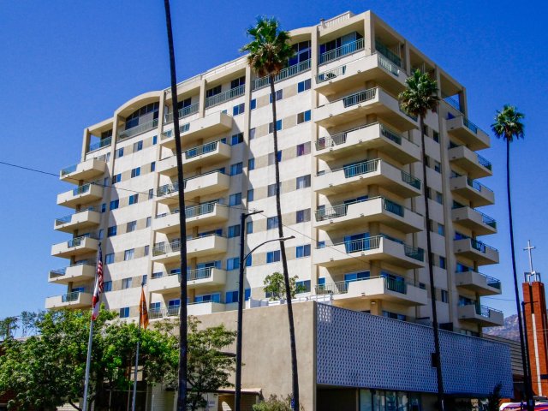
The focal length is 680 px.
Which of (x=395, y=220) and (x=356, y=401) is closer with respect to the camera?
(x=356, y=401)

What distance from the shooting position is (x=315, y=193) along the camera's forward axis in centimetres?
5919

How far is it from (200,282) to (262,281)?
6656 mm

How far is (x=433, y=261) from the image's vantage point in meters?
62.4

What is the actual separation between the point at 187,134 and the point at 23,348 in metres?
32.5

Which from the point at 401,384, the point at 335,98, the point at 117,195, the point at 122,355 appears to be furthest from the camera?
the point at 117,195

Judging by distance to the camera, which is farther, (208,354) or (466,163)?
(466,163)

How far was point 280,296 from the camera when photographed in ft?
182

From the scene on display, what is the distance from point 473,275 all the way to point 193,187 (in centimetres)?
2864

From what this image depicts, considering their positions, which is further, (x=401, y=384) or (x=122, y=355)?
(x=401, y=384)

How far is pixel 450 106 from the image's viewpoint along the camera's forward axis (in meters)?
71.8

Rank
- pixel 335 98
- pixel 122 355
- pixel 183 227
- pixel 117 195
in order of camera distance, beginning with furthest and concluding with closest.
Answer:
1. pixel 117 195
2. pixel 335 98
3. pixel 122 355
4. pixel 183 227

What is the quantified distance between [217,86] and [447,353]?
1446 inches

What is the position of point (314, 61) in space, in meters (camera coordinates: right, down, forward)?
(3.74, -13.27, 62.47)

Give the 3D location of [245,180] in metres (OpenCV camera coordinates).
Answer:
(-2.77, -2.44, 65.62)

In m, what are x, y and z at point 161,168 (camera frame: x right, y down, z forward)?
(-11.83, -3.91, 71.38)

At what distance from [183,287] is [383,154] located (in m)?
34.8

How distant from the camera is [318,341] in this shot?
43.5 m

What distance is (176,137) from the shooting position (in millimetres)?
28609

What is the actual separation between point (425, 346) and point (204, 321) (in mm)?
17164

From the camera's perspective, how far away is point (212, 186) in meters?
66.3

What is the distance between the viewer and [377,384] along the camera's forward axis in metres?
46.9

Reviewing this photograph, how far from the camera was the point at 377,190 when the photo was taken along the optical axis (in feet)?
186
